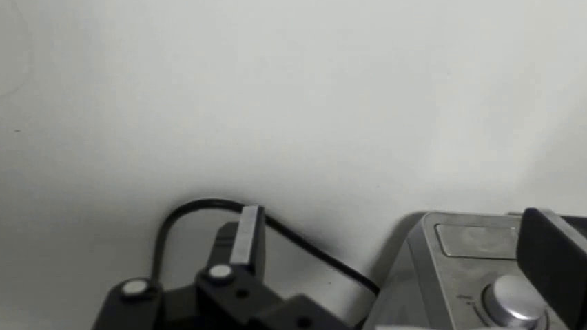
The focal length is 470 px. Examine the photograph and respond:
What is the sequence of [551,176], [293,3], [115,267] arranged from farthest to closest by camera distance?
[115,267], [551,176], [293,3]

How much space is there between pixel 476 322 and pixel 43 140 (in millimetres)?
277

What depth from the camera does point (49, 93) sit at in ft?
0.88

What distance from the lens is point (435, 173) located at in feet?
1.05

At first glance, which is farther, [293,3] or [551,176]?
[551,176]

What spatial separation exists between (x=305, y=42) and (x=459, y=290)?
0.17 m

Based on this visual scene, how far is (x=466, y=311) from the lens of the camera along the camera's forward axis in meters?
0.27

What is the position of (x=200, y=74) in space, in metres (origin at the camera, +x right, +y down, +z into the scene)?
(-0.051, -0.050, 0.263)

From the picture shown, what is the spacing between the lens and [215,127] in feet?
0.94

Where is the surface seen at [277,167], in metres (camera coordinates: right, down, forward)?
(-0.011, 0.002, 0.312)

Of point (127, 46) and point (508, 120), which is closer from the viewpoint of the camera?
point (127, 46)

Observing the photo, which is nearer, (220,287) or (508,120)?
(220,287)

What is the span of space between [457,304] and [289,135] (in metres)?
0.14

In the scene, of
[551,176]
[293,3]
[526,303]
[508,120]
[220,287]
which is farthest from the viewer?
[551,176]

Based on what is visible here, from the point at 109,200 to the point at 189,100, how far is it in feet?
0.34

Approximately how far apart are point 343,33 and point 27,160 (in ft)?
0.69

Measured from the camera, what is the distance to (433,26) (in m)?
0.25

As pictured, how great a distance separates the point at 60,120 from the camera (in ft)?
0.92

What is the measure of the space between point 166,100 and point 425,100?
15.2 centimetres

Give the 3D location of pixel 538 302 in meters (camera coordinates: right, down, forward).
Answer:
(0.140, 0.078, 0.268)

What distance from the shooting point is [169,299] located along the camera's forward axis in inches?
4.52

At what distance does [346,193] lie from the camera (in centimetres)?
33.1

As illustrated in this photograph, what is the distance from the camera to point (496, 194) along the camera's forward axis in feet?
1.11
